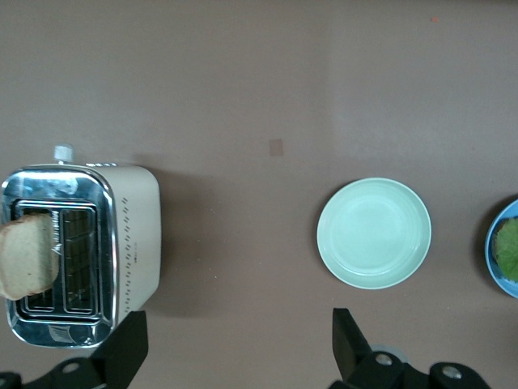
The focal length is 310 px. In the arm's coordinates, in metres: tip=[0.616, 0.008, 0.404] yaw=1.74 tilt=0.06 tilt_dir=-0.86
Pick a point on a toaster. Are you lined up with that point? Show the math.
Toaster: pixel (103, 206)
Where the gripper would land: (267, 205)
Offset right in the image ~ -0.201 m
Offset up in the image ~ 0.027 m
Image right, in the arm's axes = (cos(yaw), sin(yaw)) = (cos(1.74), sin(1.74)) = (-0.168, 0.986)
Image up, in the arm's axes = (-sin(yaw), cos(yaw)) = (-0.986, -0.168)
Move = offset right * image right + offset up * image up = -0.201 * (-0.168, 0.986) + 0.027 * (-0.986, -0.168) = (0.007, -0.203) m
Target = tip + move = (0.616, 0.008) + (0.007, -0.203) = (0.623, -0.195) m
Distance to move = sqrt(0.007**2 + (-0.203)**2) = 0.203 m
Lined up (within 0.02 m)? 0.203 >= 0.02, so no
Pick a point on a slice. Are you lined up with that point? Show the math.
Slice: pixel (29, 263)
Where the gripper would land: (267, 205)
Offset right in the image ~ -0.294 m
Offset up in the image ~ -0.042 m
Image right, in the arm's axes = (cos(yaw), sin(yaw)) = (cos(1.74), sin(1.74)) = (-0.168, 0.986)
Image up, in the arm's axes = (-sin(yaw), cos(yaw)) = (-0.986, -0.168)
Move = offset right * image right + offset up * image up = -0.294 * (-0.168, 0.986) + (-0.042) * (-0.986, -0.168) = (0.091, -0.283) m
Target = tip + move = (0.616, 0.008) + (0.091, -0.283) = (0.707, -0.275) m
Distance to move = sqrt(0.091**2 + (-0.283)**2) = 0.297 m
Lined up (within 0.02 m)? 0.297 >= 0.02, so no
